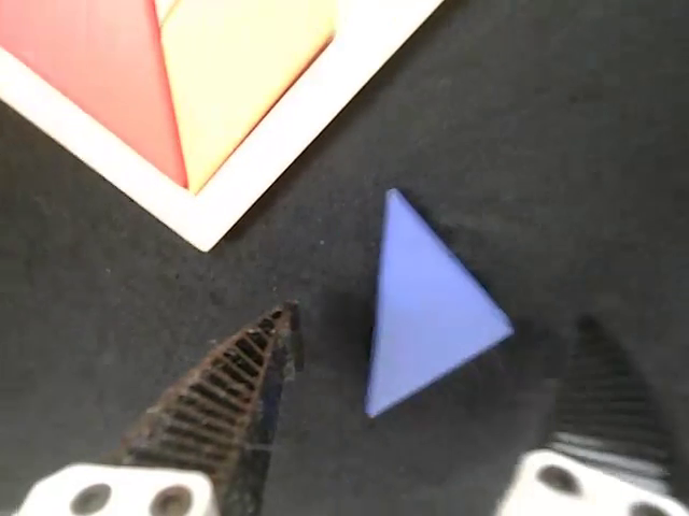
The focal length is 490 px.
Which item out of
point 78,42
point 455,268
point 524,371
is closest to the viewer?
point 78,42

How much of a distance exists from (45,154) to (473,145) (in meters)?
0.100

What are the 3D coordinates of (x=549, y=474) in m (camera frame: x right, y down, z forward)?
(0.033, 0.035, 0.076)

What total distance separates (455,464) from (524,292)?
0.215ft

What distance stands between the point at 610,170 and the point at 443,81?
47mm

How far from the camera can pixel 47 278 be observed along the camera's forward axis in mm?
129

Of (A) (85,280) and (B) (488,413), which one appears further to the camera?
(B) (488,413)

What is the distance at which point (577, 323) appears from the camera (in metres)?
0.137

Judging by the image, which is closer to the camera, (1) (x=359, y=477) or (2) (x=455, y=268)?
(2) (x=455, y=268)

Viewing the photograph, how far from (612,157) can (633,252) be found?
0.028 m

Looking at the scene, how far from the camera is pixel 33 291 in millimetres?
131

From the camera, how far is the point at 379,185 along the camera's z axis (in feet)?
0.390

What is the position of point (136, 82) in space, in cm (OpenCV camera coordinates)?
(-4.3, -3.6, 10.4)

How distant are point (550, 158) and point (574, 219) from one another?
18mm

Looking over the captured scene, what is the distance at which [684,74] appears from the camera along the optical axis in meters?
0.109

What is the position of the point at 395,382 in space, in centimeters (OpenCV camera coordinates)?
(1.6, 3.6, 13.4)

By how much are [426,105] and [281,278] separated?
0.057 meters

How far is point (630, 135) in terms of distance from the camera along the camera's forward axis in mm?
115

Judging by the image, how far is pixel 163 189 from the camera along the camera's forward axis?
113mm

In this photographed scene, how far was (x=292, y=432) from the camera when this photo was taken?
153mm

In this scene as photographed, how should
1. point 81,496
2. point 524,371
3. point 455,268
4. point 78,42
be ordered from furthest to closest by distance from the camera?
point 524,371, point 455,268, point 78,42, point 81,496

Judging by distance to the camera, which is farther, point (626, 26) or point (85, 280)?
point (85, 280)

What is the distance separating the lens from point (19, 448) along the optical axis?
0.155 meters
